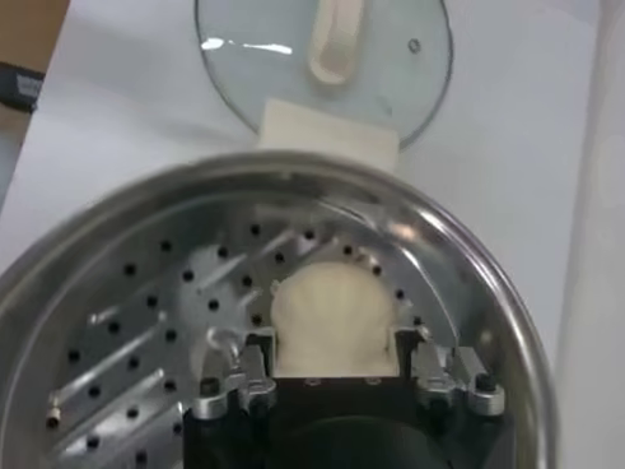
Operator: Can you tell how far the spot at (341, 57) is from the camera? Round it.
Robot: 41 centimetres
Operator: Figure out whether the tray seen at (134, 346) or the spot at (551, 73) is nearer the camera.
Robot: the tray seen at (134, 346)
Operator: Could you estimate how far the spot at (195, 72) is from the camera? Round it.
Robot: 42 centimetres
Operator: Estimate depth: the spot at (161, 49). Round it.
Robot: 41 centimetres
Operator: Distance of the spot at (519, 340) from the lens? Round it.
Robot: 23 centimetres
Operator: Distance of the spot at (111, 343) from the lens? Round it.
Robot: 24 centimetres
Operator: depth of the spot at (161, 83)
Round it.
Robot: 41 centimetres
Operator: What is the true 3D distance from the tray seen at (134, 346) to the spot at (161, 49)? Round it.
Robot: 30 centimetres
